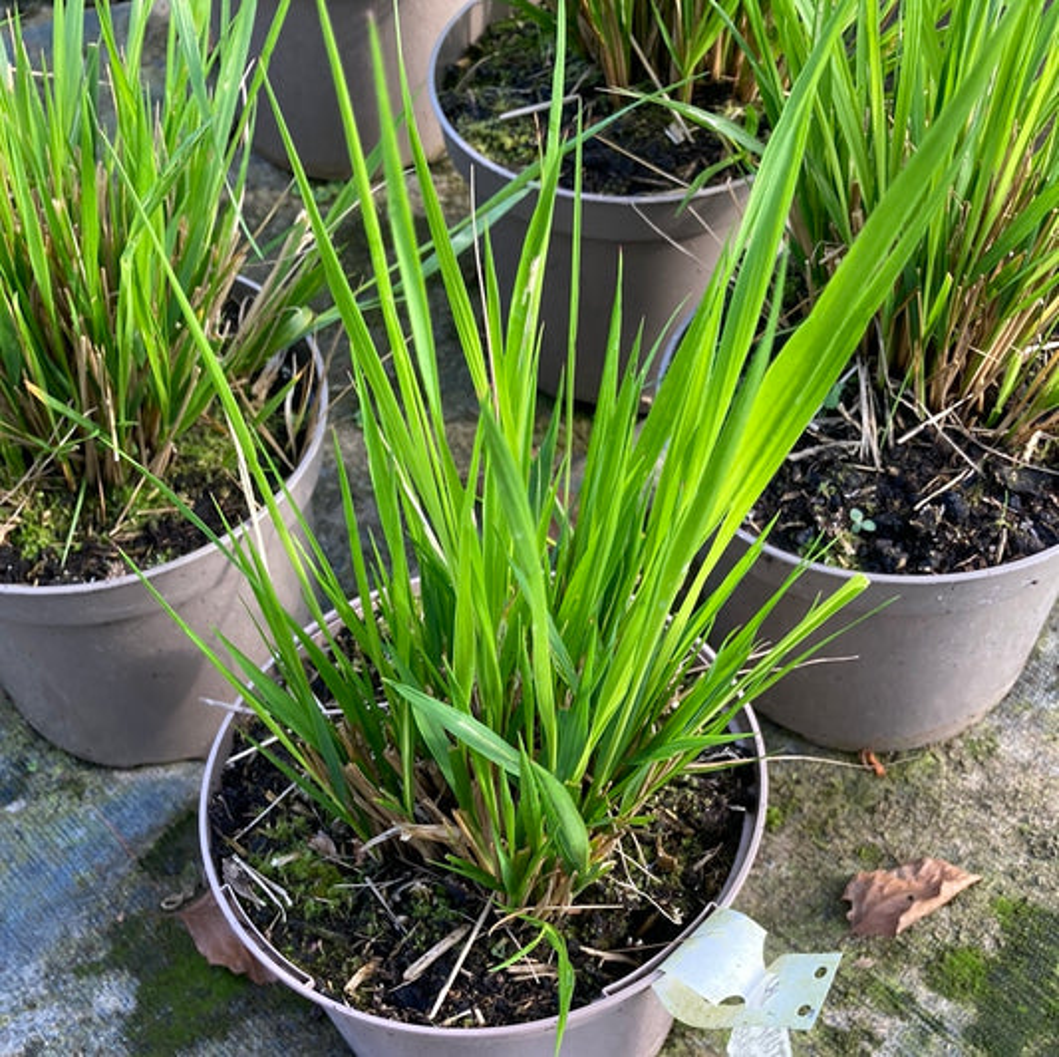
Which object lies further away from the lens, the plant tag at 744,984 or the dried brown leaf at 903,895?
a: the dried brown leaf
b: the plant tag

a

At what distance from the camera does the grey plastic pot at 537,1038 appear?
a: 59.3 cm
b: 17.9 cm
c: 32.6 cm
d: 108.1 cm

a

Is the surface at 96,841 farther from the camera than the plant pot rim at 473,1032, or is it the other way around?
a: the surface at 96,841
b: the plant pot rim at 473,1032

a

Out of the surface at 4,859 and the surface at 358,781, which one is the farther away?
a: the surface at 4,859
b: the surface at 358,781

a

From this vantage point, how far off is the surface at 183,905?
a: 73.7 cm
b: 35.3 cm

a

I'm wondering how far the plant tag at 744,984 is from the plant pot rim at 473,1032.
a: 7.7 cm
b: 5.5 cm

a

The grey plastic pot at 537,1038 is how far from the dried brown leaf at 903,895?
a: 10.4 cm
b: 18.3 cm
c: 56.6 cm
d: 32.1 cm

b

